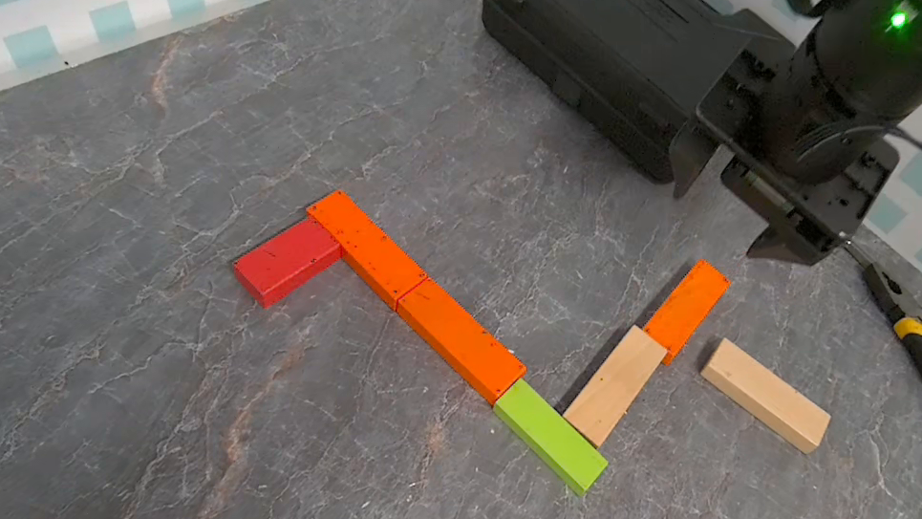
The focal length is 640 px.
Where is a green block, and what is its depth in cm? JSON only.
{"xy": [541, 427], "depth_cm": 39.3}
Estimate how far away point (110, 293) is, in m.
0.38
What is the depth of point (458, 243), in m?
0.46
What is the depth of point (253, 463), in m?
0.35
